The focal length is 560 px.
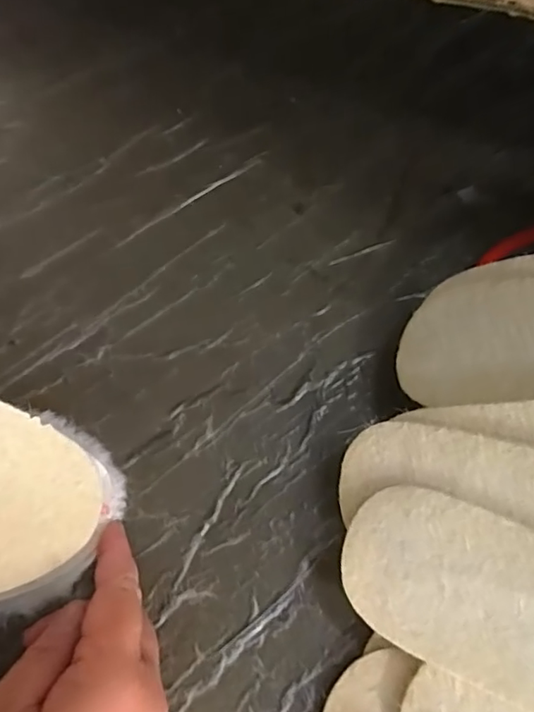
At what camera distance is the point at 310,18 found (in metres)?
0.43

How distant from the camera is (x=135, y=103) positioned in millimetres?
390

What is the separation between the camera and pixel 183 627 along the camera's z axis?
0.879ft

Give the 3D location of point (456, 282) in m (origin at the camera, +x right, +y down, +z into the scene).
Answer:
(0.096, -0.038, 0.280)

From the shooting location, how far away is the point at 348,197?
356mm

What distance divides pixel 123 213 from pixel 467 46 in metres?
0.29

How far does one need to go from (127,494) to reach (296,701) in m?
0.12

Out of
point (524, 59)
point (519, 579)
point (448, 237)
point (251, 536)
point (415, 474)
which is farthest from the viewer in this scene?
point (524, 59)

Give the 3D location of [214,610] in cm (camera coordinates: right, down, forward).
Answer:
(-2.4, 12.0, 26.9)

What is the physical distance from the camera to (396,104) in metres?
0.38

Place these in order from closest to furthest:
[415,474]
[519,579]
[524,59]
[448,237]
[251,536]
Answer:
[519,579] < [415,474] < [251,536] < [448,237] < [524,59]

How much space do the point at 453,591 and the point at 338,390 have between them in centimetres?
11.6

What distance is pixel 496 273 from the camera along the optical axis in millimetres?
264

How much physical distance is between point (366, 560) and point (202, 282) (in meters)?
0.18

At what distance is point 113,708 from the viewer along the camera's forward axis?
0.20m

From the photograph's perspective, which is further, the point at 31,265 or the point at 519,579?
the point at 31,265

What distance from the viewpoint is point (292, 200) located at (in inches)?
14.06

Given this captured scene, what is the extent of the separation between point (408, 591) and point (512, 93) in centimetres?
34.5

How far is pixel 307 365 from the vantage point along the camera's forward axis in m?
0.31

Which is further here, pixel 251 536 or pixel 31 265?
pixel 31 265

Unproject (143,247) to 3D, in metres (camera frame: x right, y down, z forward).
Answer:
(-0.077, -0.069, 0.349)

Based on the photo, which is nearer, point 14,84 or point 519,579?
point 519,579

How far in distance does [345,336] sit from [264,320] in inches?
1.89
